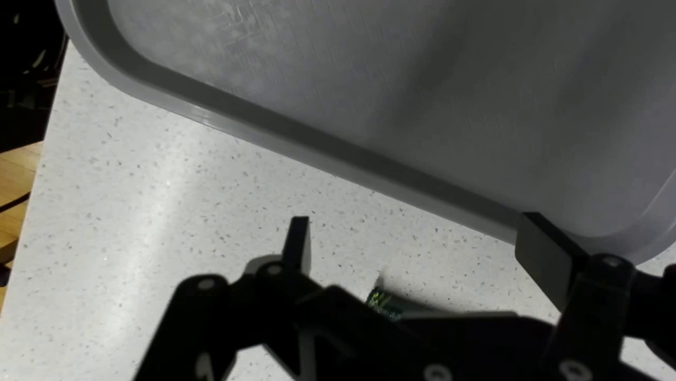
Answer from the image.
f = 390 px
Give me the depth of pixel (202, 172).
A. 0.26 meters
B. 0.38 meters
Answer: A.
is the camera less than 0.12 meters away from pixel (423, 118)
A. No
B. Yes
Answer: A.
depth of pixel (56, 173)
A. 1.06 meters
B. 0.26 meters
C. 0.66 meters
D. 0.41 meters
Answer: B.
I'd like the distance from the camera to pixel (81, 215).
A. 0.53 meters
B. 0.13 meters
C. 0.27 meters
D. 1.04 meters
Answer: C.
